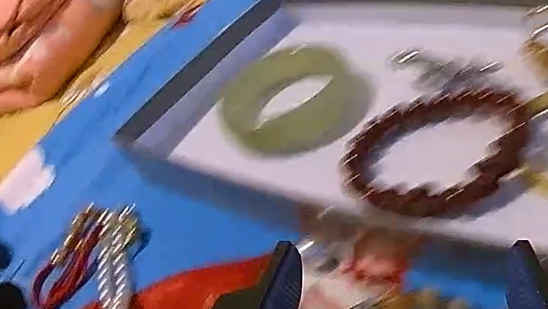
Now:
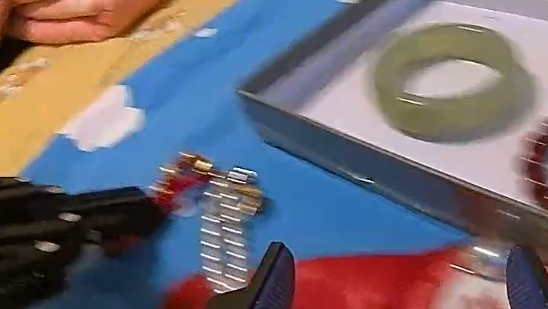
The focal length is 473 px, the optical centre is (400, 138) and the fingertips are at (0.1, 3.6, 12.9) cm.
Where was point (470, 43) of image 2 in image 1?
[309, 61]
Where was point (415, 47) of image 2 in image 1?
[262, 74]
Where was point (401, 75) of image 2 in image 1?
[251, 101]
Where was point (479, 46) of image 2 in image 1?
[316, 62]
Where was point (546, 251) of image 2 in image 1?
[371, 242]
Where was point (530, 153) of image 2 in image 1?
[350, 155]
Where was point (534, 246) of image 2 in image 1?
[358, 239]
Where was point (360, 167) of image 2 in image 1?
[213, 191]
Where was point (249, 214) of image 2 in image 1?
[131, 246]
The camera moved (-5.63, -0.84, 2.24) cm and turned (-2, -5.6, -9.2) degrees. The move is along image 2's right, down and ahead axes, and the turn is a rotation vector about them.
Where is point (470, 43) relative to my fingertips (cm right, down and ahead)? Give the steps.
Same point in image 1: (309, 61)
Lens distortion: small
Corrected for the turn = (309, 61) rotated by (2, 5.6, 9.2) degrees = (370, 35)
Shift in x = 370 - 470 = -100 px
Pixels from centre = 370 - 400 = -30 px
Depth = (focal length × move right - pixels from centre × move ahead) / shift = (473 × (-5.63) - (-30) × 2.24) / (-100) = (-2662.99 - (-67.2)) / (-100) = -2595.79 / (-100) = 26.0 cm
Right of the camera = (x - centre x) × depth / focal length = (470 - 400) × 26.0 / 473 = 3.8 cm
Down from the camera = (y - centre y) × depth / focal length = (43 - 138) × 26.0 / 473 = -5.2 cm
From the fingertips = (right, down, depth) - fingertips = (3.8, -5.2, 26.0) - (0.1, 3.6, 12.9) = (3.7, -8.8, 13.1) cm
Between the fingers? no
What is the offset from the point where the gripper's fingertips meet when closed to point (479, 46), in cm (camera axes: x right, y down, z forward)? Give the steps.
Same point in image 1: (316, 62)
Lens distortion: small
Corrected for the turn = (316, 62) rotated by (2, 5.6, 9.2) degrees = (377, 37)
Shift in x = 377 - 479 = -102 px
Pixels from centre = 377 - 400 = -23 px
Depth = (focal length × move right - pixels from centre × move ahead) / shift = (473 × (-5.63) - (-23) × 2.24) / (-102) = (-2662.99 - (-51.52)) / (-102) = -2611.47 / (-102) = 25.6 cm
Right of the camera ≈ 4.4 cm
Down from the camera ≈ -5.1 cm
From the fingertips = (right, down, depth) - fingertips = (4.4, -5.1, 25.6) - (0.1, 3.6, 12.9) = (4.3, -8.7, 12.7) cm
Between the fingers? no
